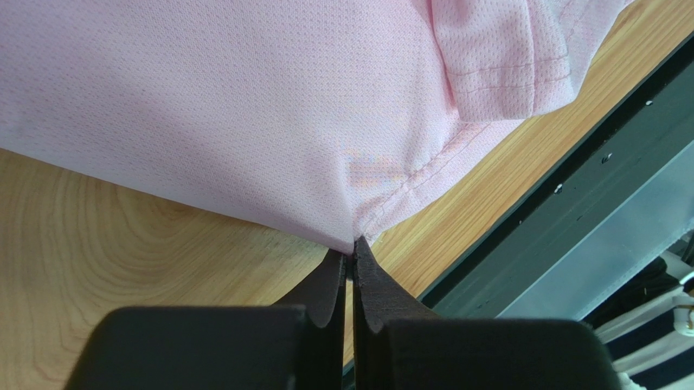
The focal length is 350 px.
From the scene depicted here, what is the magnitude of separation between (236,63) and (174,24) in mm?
16

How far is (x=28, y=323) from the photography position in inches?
4.08

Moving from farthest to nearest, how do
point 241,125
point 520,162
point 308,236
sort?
1. point 520,162
2. point 308,236
3. point 241,125

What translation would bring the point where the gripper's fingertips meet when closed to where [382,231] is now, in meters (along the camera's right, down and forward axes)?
(0.014, -0.005, 0.004)

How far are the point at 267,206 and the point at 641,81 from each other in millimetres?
220

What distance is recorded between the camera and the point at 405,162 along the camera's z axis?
139 millimetres

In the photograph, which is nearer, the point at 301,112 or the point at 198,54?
the point at 198,54

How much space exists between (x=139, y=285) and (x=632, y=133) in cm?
28.6

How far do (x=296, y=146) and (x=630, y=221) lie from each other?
1.298 feet

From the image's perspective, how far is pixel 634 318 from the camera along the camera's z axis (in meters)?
0.906

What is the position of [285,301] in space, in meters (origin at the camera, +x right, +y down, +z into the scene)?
(-0.015, 0.024, 0.081)

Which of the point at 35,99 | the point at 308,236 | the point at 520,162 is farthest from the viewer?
the point at 520,162

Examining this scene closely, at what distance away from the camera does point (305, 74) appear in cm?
9.8

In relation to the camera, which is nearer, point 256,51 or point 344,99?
point 256,51

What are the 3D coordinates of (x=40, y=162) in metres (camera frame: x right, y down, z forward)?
(-0.071, -0.008, 0.080)

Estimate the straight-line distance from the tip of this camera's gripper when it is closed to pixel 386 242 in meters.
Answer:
0.028

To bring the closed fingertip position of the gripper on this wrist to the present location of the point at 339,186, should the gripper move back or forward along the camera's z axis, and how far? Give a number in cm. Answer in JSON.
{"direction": "back", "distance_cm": 2.0}

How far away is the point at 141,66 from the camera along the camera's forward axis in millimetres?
79

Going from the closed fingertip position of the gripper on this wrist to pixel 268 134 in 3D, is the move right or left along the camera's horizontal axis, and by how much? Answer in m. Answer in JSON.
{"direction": "left", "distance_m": 0.024}

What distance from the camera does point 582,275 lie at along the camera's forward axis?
0.409 metres

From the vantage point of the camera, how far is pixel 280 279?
149 mm

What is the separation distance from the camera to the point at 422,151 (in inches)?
5.52

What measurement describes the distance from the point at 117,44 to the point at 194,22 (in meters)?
0.017

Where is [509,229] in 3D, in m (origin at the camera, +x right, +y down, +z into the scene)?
(0.105, 0.021, 0.234)

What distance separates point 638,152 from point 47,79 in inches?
12.72

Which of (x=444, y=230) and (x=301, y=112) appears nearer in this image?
(x=301, y=112)

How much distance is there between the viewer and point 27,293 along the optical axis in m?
0.098
